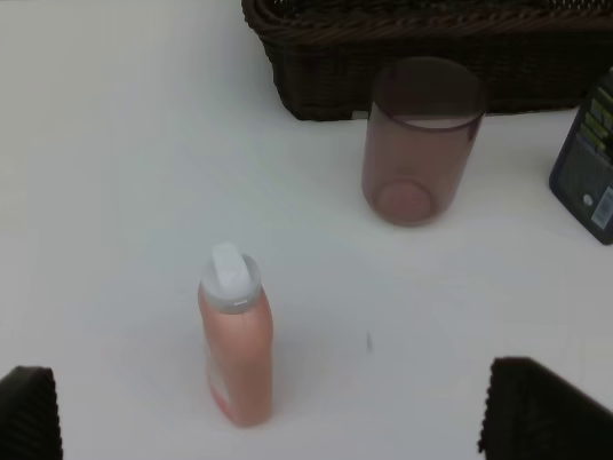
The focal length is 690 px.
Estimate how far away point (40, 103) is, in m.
0.56
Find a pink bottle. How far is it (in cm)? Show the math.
Pixel: (237, 349)
Edge pixels: (204, 338), (273, 330)
Size in the image = sqrt((273 - 204)^2 + (338 - 330)^2) = 69 px
Physical size: about 3.4 cm
Distance = focal length * physical size / size in the image = 690 * 3.4 / 69 = 34.0 cm
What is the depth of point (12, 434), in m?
0.10
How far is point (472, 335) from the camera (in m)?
0.42
